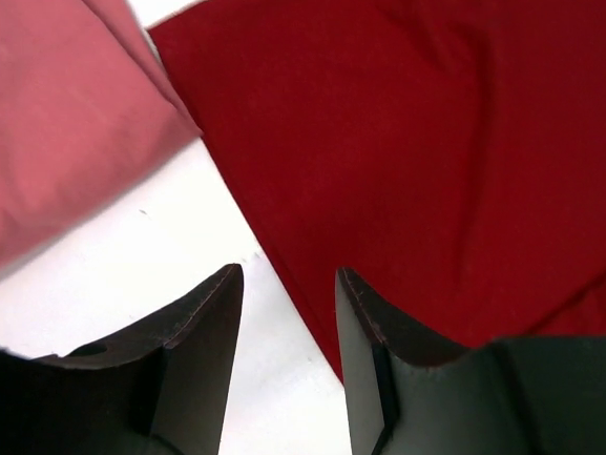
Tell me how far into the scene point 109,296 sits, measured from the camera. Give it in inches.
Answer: 11.3 inches
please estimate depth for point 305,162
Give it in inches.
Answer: 11.0 inches
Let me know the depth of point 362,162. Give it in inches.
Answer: 11.0 inches
